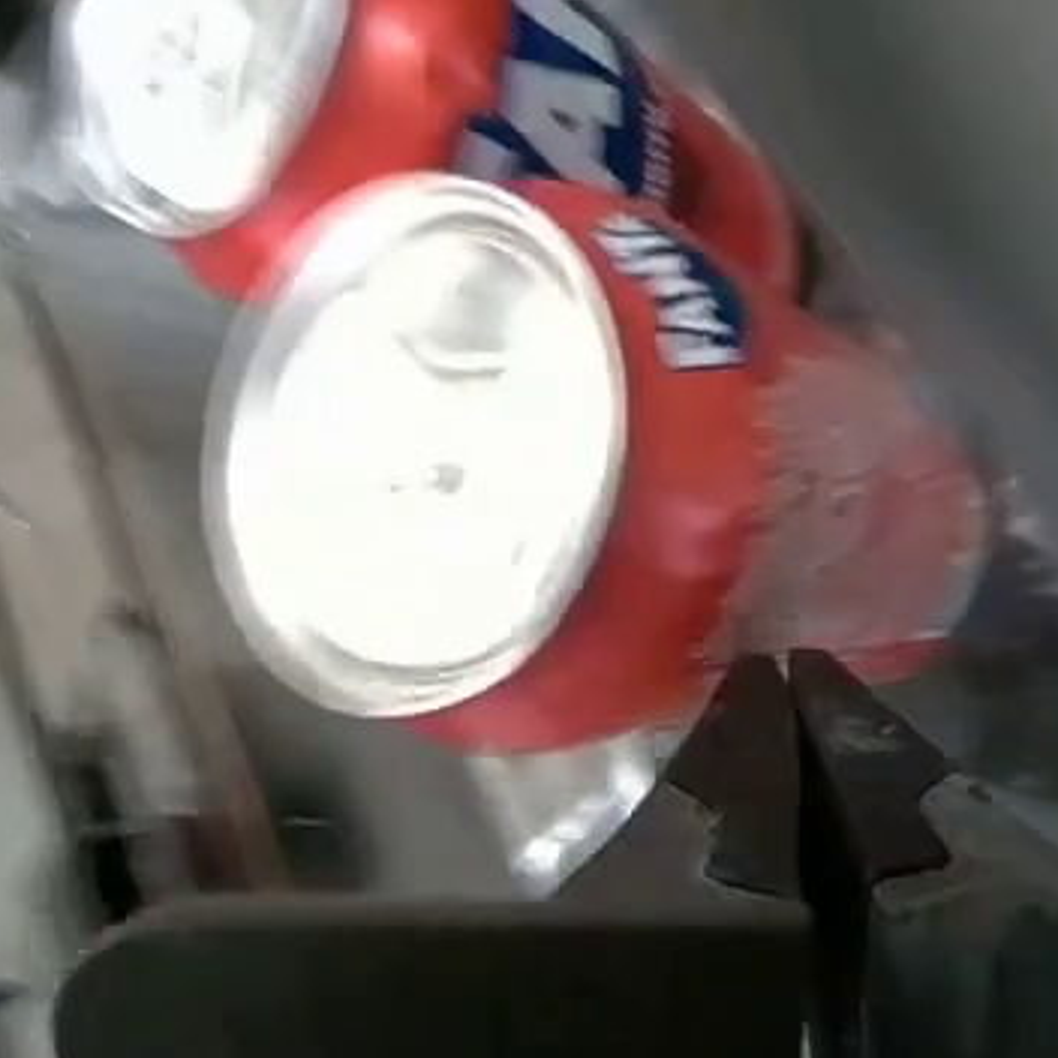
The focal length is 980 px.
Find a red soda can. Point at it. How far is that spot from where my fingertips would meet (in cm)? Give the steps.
Where the fingertips would meet: at (765, 706), depth ≈ 10.9 cm
Red soda can: at (572, 482), depth ≈ 8.2 cm
Forward = object depth - fingertip depth = 8.2 - 10.9 = -2.7 cm
Right of the fingertips ≈ -1.9 cm
Down from the fingertips ≈ -2.3 cm
Total distance = √(forward² + right² + down²) = √((-2.7)² + (-1.9)² + (-2.3)²) = 4.0 cm
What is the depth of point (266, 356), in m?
0.10
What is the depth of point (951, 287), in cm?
19.7
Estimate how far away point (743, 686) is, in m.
0.10
